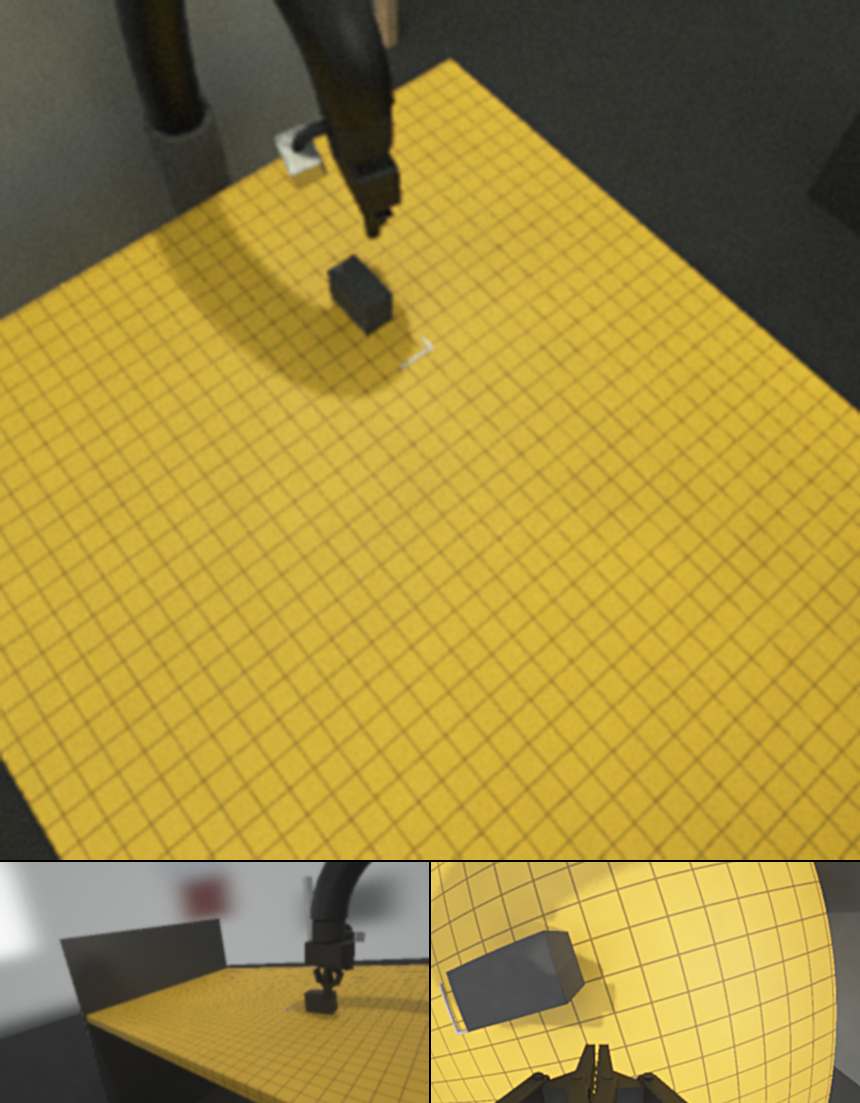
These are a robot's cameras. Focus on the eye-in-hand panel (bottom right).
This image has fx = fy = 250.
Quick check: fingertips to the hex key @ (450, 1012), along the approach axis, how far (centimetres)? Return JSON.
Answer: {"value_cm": 6.2}
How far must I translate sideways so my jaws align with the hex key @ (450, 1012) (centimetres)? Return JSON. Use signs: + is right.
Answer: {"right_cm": -13.3}
